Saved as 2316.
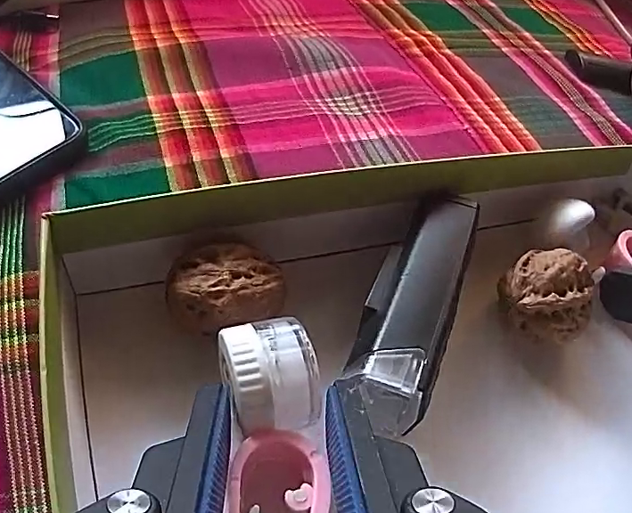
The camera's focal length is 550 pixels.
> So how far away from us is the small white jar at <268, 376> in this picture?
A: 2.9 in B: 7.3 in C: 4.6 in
C
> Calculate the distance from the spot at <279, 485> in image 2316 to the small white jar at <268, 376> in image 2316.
1.0 in
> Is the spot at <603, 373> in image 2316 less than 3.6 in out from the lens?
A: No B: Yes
A
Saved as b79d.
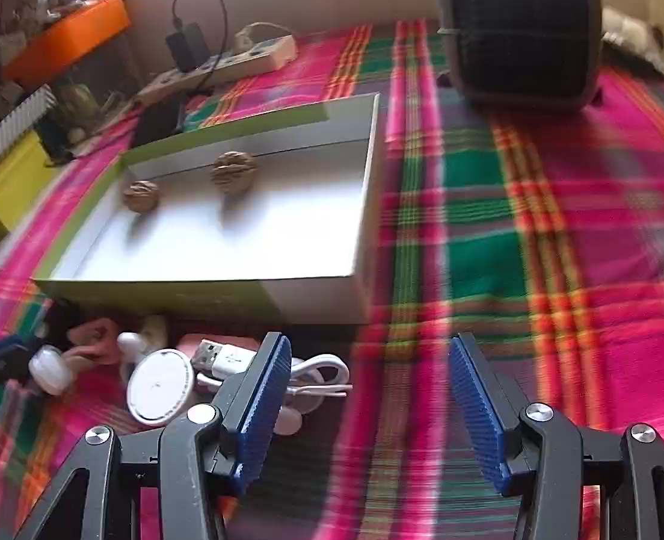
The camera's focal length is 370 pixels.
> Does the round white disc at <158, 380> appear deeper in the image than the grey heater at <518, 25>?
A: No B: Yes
A
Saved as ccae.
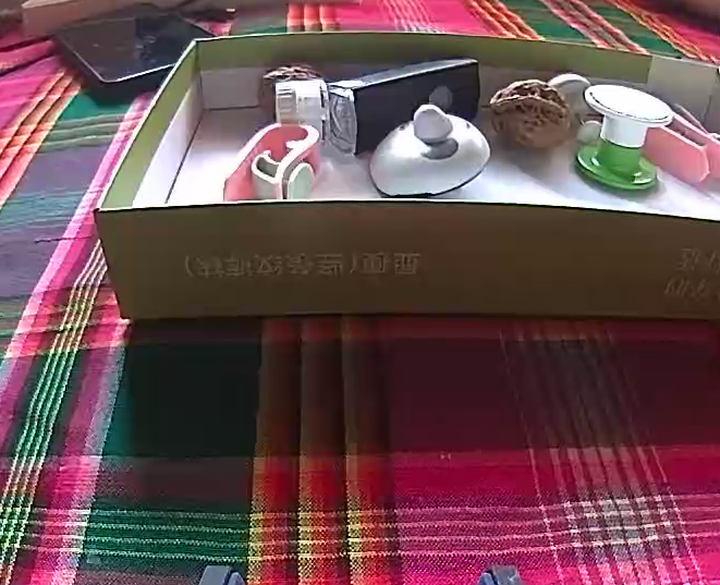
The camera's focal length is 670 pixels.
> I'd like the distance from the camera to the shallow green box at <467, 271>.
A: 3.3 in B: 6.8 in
B
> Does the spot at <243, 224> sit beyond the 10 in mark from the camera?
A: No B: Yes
A
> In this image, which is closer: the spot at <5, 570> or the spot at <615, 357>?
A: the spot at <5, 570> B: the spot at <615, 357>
A
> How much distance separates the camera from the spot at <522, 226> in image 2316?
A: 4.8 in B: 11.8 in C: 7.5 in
C
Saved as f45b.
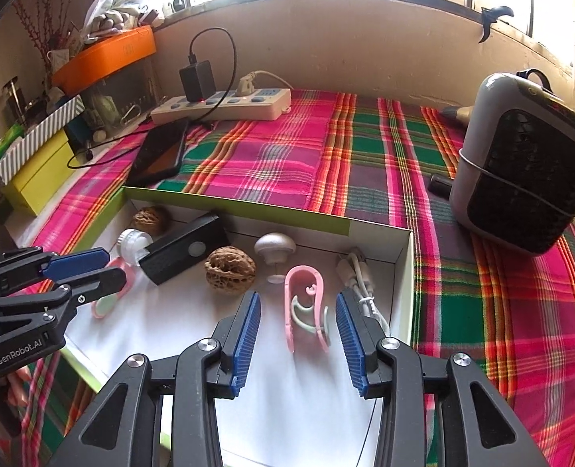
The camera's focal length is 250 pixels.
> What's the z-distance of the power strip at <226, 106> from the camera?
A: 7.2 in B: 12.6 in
B
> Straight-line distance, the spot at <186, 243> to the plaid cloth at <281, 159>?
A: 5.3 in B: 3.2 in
A
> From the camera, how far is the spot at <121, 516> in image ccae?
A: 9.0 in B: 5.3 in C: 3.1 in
B
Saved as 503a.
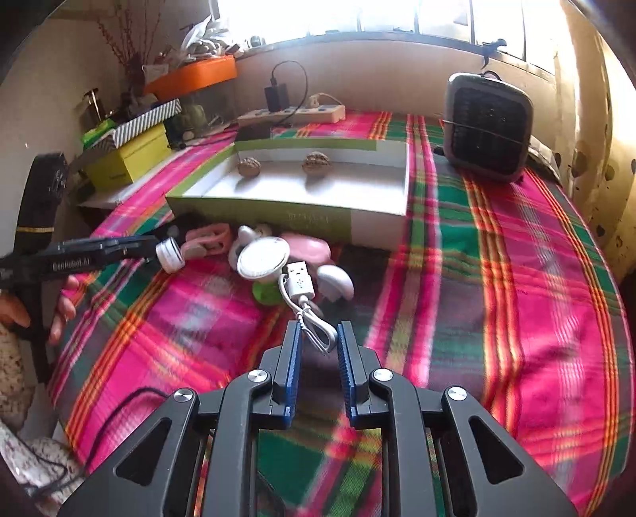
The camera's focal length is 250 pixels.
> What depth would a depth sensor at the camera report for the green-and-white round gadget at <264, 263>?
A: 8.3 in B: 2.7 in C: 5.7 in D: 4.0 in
C
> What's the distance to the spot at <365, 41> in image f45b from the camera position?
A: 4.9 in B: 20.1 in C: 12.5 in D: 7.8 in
C
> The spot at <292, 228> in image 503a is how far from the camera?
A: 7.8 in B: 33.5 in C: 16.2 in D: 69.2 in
A
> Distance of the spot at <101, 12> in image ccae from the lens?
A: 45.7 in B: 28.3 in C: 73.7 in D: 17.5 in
D
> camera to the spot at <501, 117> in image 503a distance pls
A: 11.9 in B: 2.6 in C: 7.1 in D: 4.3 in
C
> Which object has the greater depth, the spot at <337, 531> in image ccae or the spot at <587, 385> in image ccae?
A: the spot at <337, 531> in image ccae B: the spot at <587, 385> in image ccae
B
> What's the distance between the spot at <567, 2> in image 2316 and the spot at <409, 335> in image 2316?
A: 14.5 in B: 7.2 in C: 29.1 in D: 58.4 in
A
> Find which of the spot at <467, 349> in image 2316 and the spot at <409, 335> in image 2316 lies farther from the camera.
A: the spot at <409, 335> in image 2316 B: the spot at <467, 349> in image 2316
B
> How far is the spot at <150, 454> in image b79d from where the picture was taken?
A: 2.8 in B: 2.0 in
A
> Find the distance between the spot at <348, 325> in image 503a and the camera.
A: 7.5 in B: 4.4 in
B
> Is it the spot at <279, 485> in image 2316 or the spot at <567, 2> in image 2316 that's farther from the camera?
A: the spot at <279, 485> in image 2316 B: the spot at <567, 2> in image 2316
B
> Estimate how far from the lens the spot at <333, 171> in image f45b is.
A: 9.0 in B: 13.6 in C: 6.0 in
A
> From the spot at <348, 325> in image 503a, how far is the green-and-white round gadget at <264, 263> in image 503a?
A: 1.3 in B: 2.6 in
B
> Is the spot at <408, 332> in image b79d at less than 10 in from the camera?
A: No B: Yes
B
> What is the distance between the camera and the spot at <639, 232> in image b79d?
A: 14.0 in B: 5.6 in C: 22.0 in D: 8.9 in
B
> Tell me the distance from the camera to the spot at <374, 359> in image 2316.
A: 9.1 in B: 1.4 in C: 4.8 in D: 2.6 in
C
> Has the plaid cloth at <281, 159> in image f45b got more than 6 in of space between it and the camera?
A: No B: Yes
B
